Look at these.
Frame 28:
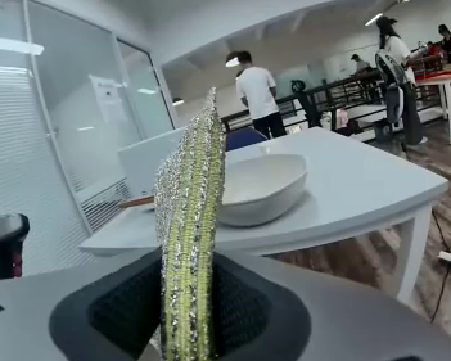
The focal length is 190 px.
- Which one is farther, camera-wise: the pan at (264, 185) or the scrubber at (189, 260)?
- the pan
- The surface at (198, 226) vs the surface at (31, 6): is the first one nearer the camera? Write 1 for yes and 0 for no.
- 1
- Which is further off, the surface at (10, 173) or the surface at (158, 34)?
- the surface at (158, 34)
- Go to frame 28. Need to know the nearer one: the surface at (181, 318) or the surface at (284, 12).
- the surface at (181, 318)
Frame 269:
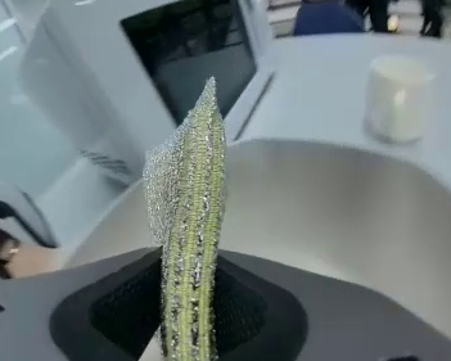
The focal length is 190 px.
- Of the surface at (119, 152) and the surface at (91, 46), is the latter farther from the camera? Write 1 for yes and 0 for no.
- 0
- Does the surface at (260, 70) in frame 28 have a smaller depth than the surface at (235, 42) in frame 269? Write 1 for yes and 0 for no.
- 0
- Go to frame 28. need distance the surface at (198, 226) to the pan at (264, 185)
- about 0.542 meters
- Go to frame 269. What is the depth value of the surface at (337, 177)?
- about 0.147 meters
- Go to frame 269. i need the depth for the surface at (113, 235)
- about 0.156 meters
